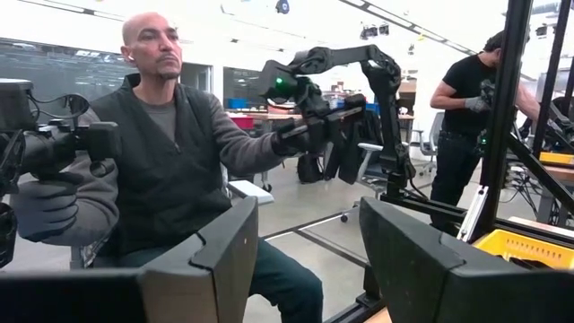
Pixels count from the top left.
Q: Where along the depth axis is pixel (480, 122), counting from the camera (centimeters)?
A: Its depth is about 169.6 centimeters.
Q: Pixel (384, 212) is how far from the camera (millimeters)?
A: I'd estimate 89 millimeters.
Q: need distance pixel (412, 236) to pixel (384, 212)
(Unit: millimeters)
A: 17 millimeters or so.
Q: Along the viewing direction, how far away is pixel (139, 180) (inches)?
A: Maybe 27.9 inches.
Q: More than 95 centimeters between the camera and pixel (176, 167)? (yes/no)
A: no
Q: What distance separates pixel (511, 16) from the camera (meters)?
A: Maybe 0.618 meters.
